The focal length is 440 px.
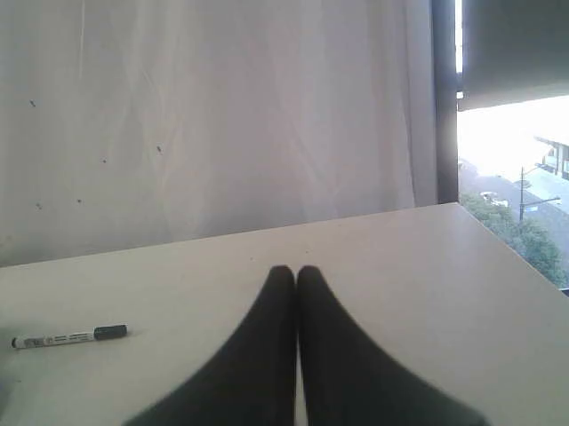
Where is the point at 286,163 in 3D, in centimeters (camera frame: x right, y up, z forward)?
(0.6, 5.1, 76.5)

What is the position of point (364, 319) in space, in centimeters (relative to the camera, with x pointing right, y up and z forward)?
(8.8, -13.9, 47.8)

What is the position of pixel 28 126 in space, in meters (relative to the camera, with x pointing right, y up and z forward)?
(-0.412, 0.108, 0.717)

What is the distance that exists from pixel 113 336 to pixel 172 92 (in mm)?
383

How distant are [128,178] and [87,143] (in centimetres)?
8.6

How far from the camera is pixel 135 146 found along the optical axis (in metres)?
0.739

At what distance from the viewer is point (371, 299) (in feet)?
1.688

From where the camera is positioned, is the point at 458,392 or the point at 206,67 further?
the point at 206,67

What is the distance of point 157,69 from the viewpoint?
69.6cm

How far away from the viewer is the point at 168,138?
73.7cm

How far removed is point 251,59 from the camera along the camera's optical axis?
69.7cm

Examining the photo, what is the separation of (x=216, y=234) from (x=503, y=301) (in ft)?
1.598

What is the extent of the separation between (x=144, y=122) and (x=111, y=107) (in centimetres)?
5.5

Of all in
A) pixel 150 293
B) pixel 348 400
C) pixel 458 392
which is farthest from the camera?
pixel 150 293

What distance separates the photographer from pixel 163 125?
72.9 cm

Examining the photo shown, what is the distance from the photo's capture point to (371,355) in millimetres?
75

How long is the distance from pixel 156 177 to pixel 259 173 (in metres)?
0.178

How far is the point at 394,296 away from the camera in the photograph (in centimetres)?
51.1

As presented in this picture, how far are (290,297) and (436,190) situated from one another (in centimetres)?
76.2

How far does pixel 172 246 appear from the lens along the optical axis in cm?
75.4

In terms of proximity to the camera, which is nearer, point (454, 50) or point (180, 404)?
point (180, 404)

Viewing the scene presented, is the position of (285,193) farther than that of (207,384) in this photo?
Yes

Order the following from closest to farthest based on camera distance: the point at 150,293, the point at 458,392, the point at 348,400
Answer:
the point at 348,400
the point at 458,392
the point at 150,293
